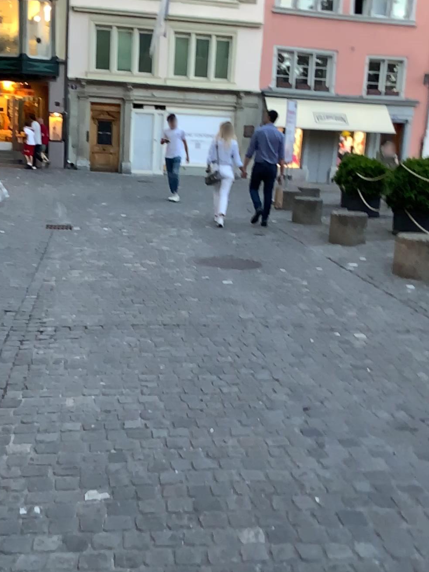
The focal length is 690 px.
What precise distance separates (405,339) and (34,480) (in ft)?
10.1

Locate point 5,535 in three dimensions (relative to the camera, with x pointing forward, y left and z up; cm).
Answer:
(229, 69, -82)

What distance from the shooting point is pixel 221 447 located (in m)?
3.01

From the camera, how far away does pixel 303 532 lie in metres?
2.40

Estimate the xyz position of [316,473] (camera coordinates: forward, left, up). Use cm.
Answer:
(283, -41, -76)

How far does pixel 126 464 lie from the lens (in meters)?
2.82

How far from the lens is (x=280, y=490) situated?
268cm

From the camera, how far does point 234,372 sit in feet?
13.1

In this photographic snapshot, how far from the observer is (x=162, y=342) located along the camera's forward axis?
4.48m

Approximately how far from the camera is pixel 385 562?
227 cm

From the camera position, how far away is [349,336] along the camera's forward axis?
16.1ft

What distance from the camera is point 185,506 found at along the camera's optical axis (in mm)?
2517

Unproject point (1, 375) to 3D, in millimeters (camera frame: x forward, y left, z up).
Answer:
(3734, 1151, -486)
